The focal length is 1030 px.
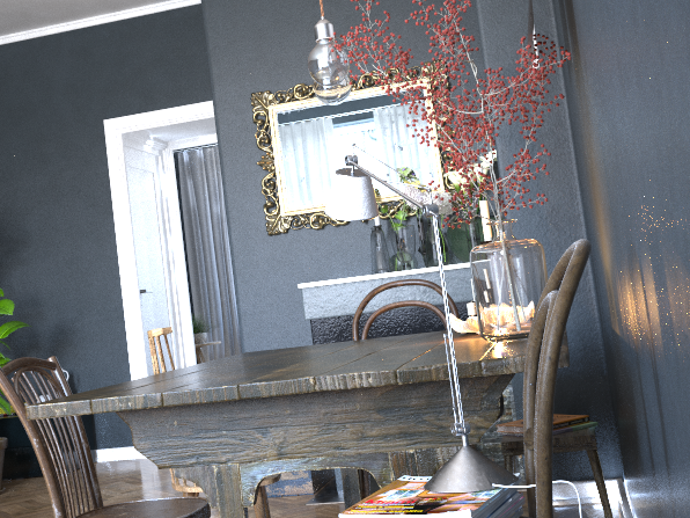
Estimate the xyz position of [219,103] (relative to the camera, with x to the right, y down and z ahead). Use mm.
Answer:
(-682, -843, 5515)

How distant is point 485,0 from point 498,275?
2.01 m

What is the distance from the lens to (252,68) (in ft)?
18.0

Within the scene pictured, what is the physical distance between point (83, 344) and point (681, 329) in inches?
240

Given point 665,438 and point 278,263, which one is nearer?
point 665,438

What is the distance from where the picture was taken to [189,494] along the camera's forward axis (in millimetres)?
3098

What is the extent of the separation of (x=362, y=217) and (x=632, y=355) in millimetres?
642

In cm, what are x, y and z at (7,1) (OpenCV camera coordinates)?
(-214, -163, 632)

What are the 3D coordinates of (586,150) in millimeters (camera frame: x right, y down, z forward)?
(701, -319, 3049)

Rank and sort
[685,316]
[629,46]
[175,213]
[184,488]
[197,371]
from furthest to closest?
[175,213]
[184,488]
[197,371]
[629,46]
[685,316]

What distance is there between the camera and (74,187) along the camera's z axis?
691 cm

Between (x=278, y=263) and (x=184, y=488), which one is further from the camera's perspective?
(x=278, y=263)

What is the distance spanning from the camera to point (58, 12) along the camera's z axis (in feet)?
21.9

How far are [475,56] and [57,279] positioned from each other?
3334mm

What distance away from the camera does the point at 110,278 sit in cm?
685

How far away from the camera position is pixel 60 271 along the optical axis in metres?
6.92

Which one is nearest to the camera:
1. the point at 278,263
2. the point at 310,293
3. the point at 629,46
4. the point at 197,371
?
the point at 629,46

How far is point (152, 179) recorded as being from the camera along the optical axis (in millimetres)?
7530

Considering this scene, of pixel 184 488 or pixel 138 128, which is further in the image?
pixel 138 128

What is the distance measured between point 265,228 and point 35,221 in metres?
2.29

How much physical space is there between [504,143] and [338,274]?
1.51m

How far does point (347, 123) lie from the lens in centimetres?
535

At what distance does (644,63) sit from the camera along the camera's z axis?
3.87 ft
